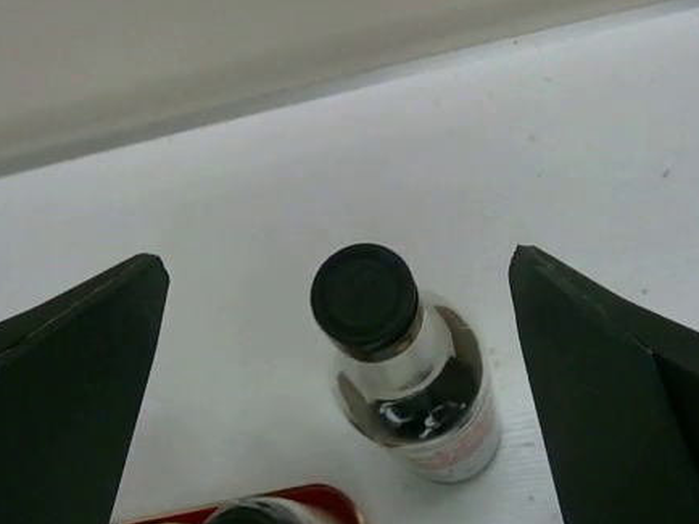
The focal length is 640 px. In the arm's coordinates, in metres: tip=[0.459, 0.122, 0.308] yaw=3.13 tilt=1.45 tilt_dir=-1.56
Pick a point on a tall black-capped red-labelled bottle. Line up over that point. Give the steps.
Tall black-capped red-labelled bottle: pixel (409, 370)
Spot straight below the gripper: (371, 320)
Offset right in the picture ≈ 0.004 m
Offset up in the picture ≈ -0.002 m
Picture right, in the arm's axes = (cos(yaw), sin(yaw)) = (cos(3.13), sin(3.13)) = (-1.000, 0.012)
Picture up, in the arm's axes = (-sin(yaw), cos(yaw)) = (-0.012, -1.000)
Move = offset right × picture right + offset up × picture up = 0.004 × (-1.000, 0.012) + (-0.002) × (-0.012, -1.000) = (-0.004, 0.002) m
Target = tip + move = (0.459, 0.122) + (-0.004, 0.002) = (0.455, 0.124) m
Length of the move = √((-0.004)² + 0.002²) = 0.004 m
Lined up before the move (within 0.02 m)? 0.004 < 0.02, so yes
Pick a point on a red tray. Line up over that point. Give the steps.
Red tray: pixel (316, 495)
Spot straight below the gripper: (371, 320)
Offset right in the picture ≈ -0.085 m
Offset up in the picture ≈ -0.016 m
Picture right, in the arm's axes = (cos(yaw), sin(yaw)) = (cos(3.13), sin(3.13)) = (-1.000, 0.012)
Picture up, in the arm's axes = (-sin(yaw), cos(yaw)) = (-0.012, -1.000)
Move = offset right × picture right + offset up × picture up = -0.085 × (-1.000, 0.012) + (-0.016) × (-0.012, -1.000) = (0.085, 0.015) m
Target = tip + move = (0.459, 0.122) + (0.085, 0.015) = (0.544, 0.137) m
Length of the move = √(0.085² + 0.015²) = 0.086 m
Lined up before the move (within 0.02 m)? 0.086 ≥ 0.02, so no
